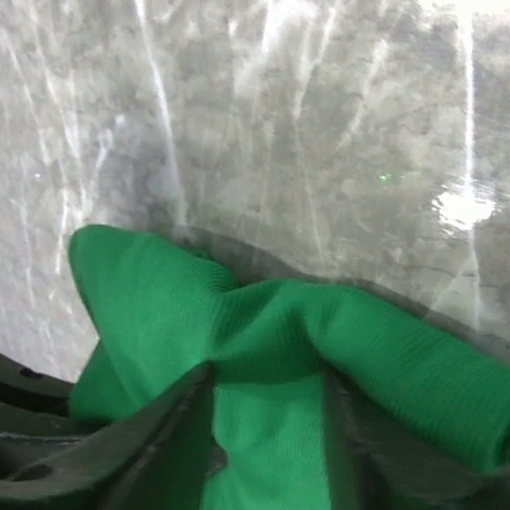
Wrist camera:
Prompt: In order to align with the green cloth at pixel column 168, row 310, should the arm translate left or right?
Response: The green cloth at pixel column 168, row 310? left.

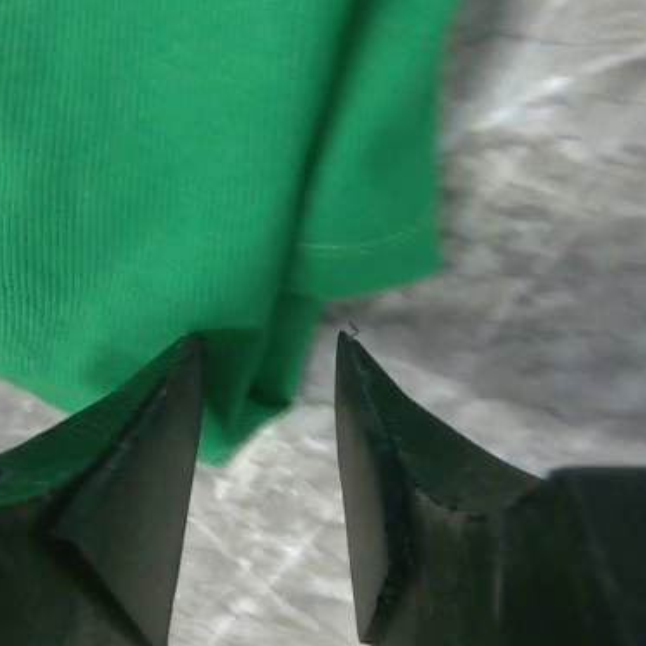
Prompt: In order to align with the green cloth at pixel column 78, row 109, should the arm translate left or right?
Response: The green cloth at pixel column 78, row 109? left.

